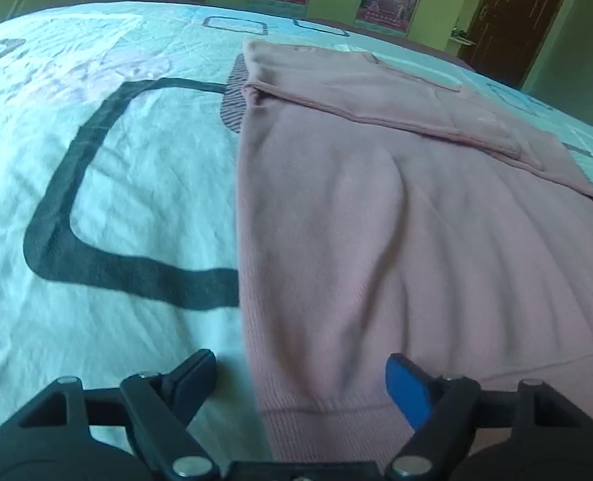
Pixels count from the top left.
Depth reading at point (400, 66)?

About 0.555 metres

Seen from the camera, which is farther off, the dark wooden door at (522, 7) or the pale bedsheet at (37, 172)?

The dark wooden door

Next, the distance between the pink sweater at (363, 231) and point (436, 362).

About 0.087 metres

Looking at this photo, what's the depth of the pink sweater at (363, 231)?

About 0.216 metres

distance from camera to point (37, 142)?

About 0.216 metres

